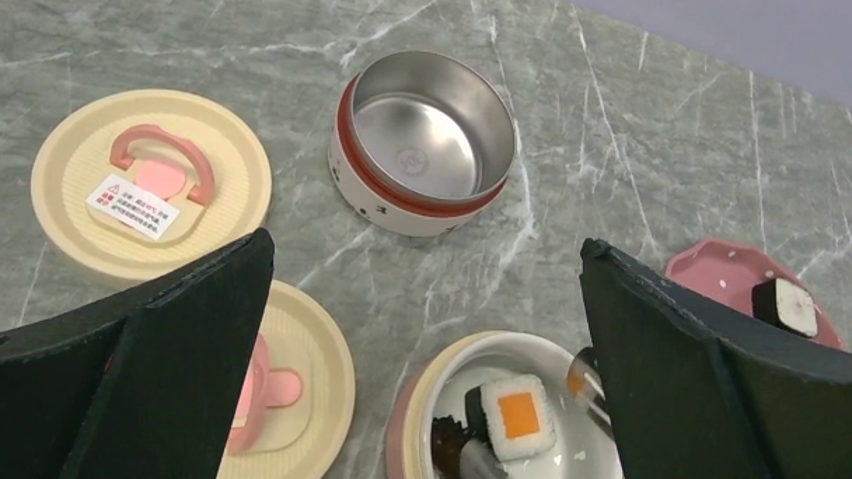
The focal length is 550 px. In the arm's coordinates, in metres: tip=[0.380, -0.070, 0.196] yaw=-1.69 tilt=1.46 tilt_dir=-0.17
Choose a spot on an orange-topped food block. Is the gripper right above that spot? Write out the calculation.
Orange-topped food block: at (512, 415)
Going straight down, the gripper lands at: (307, 378)
Offset right in the picture ~ 0.105 m
Offset up in the picture ~ -0.013 m
Picture right, in the arm's axes = (cos(yaw), sin(yaw)) = (cos(-1.69), sin(-1.69)) = (-0.119, -0.993)
Picture up, in the arm's axes = (-sin(yaw), cos(yaw)) = (0.993, -0.119)
Move = offset right * picture right + offset up * picture up = 0.105 * (-0.119, -0.993) + (-0.013) * (0.993, -0.119) = (-0.025, -0.103) m
New position = tip + move = (0.380, -0.070) + (-0.025, -0.103) = (0.355, -0.173) m
Length of the move = sqrt((-0.025)**2 + (-0.103)**2) = 0.106 m
Lined up (within 0.02 m)? 0.106 >= 0.02, so no
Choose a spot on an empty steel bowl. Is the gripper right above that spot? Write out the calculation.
Empty steel bowl: at (425, 144)
Going straight down, the gripper lands at: (307, 378)
Offset right in the picture ~ 0.059 m
Offset up in the picture ~ 0.165 m
Picture right, in the arm's axes = (cos(yaw), sin(yaw)) = (cos(-1.69), sin(-1.69)) = (-0.119, -0.993)
Picture up, in the arm's axes = (-sin(yaw), cos(yaw)) = (0.993, -0.119)
Move = offset right * picture right + offset up * picture up = 0.059 * (-0.119, -0.993) + 0.165 * (0.993, -0.119) = (0.157, -0.078) m
New position = tip + move = (0.380, -0.070) + (0.157, -0.078) = (0.537, -0.148) m
Length of the move = sqrt(0.157**2 + (-0.078)**2) = 0.175 m
Lined up (within 0.02 m)? 0.175 >= 0.02, so no
